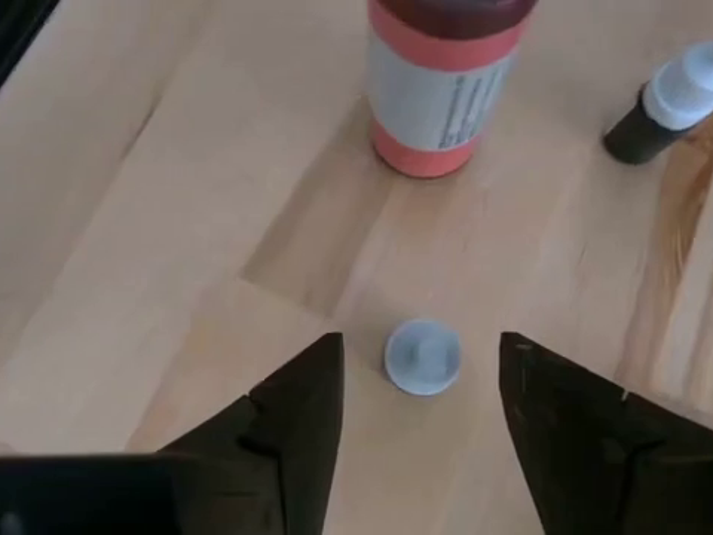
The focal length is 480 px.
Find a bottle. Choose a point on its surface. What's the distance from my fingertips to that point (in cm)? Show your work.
Where the fingertips would meet: at (424, 350), depth ~ 10.9 cm
Bottle: at (681, 95), depth ~ 12.2 cm
Forward = object depth - fingertip depth = 12.2 - 10.9 = 1.3 cm
Right of the fingertips ~ 6.7 cm
Down from the fingertips ~ -6.3 cm
Distance = sqrt(forward**2 + right**2 + down**2) = sqrt(1.3**2 + 6.7**2 + (-6.3)**2) = 9.3 cm
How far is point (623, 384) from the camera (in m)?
0.14
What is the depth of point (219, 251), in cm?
14.7
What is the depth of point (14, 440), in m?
0.14
